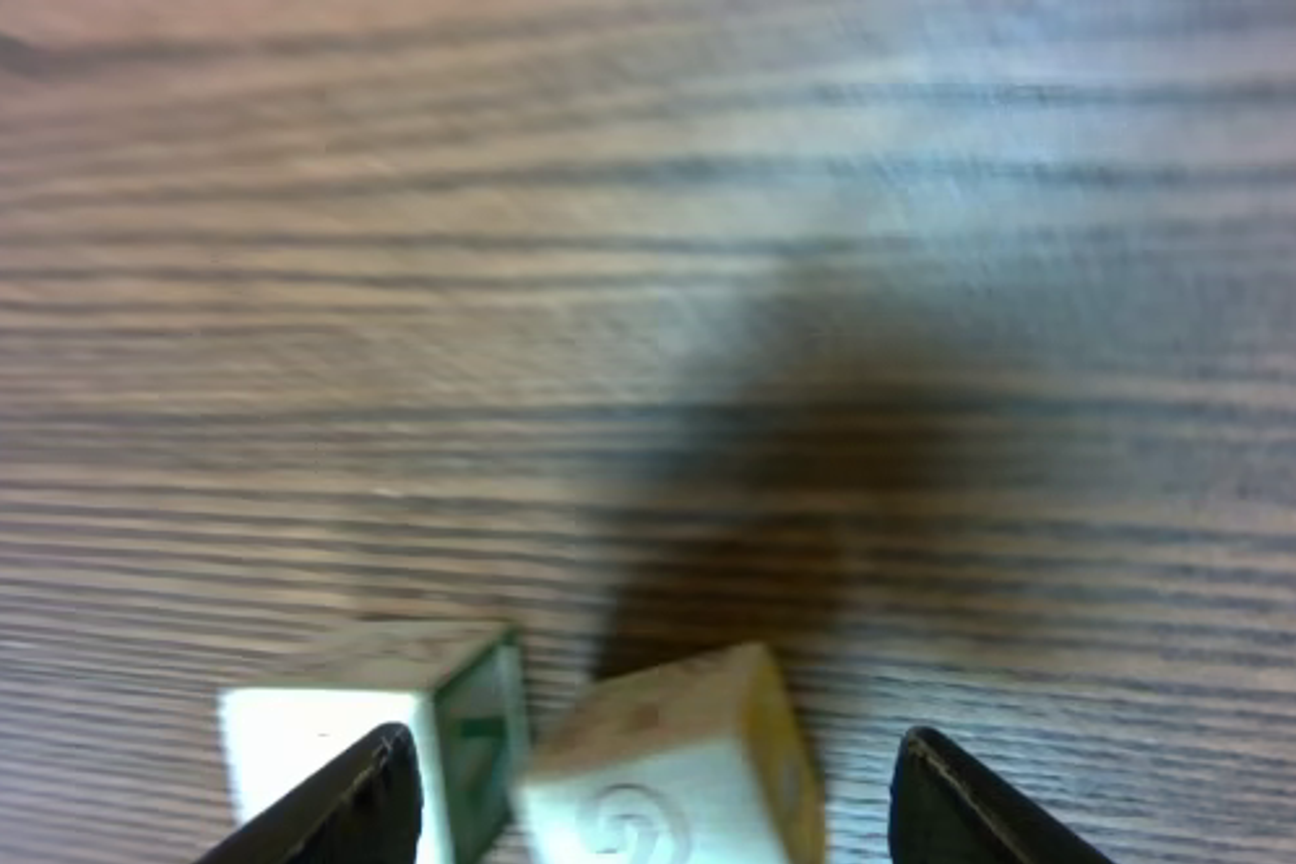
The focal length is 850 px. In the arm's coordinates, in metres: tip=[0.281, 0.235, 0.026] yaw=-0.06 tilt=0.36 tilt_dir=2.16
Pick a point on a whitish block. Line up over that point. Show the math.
Whitish block: at (672, 808)
Spot straight below the gripper: (655, 761)
Offset right in the image ≈ 0.002 m
Offset up in the image ≈ -0.006 m
Image right, in the arm's axes = (cos(yaw), sin(yaw)) = (cos(-0.06), sin(-0.06)) = (0.998, -0.060)
Image up, in the arm's axes = (-sin(yaw), cos(yaw)) = (0.060, 0.998)
Move = offset right × image right + offset up × image up = 0.002 × (0.998, -0.060) + (-0.006) × (0.060, 0.998) = (0.002, -0.006) m
New position = tip + move = (0.281, 0.235) + (0.002, -0.006) = (0.283, 0.229) m
Distance to move = √(0.002² + (-0.006)²) = 0.006 m
Lined up before the move (within 0.02 m)? 0.006 < 0.02, so yes
